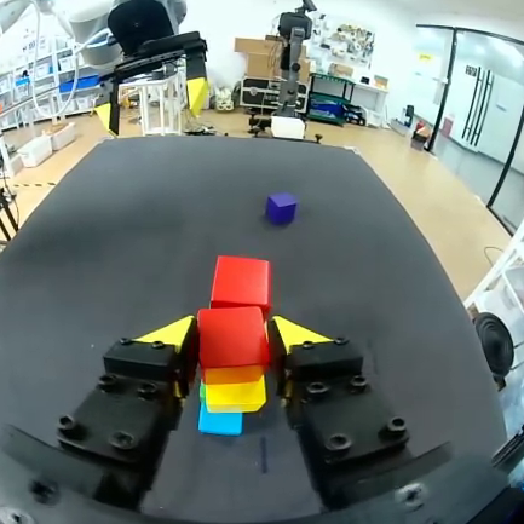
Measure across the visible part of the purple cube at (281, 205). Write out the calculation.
True span ≈ 4.2 cm
Edge pixels: (281, 194), (281, 224)
Span in the image = 224 − 194 = 30 px
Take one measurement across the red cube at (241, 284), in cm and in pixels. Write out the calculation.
True span ≈ 2.9 cm
Edge pixels: (213, 280), (270, 289)
Span in the image = √((270 − 213)² + (289 − 280)²) = 58 px
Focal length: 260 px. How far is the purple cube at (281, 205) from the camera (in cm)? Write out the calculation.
Distance from the camera = focal length × true span ÷ span in the image = 260 × 4.2 ÷ 30 = 36.4 cm
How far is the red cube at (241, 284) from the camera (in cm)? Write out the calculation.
Distance from the camera = focal length × true span ÷ span in the image = 260 × 2.9 ÷ 58 = 13.0 cm
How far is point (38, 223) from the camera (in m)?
0.32
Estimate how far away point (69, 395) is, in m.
0.15
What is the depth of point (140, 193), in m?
0.40
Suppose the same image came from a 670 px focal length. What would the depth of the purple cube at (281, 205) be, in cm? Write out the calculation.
Distance from the camera = focal length × true span ÷ span in the image = 670 × 4.2 ÷ 30 = 93.8 cm
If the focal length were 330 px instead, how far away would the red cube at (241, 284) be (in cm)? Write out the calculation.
Distance from the camera = focal length × true span ÷ span in the image = 330 × 2.9 ÷ 58 = 16.5 cm
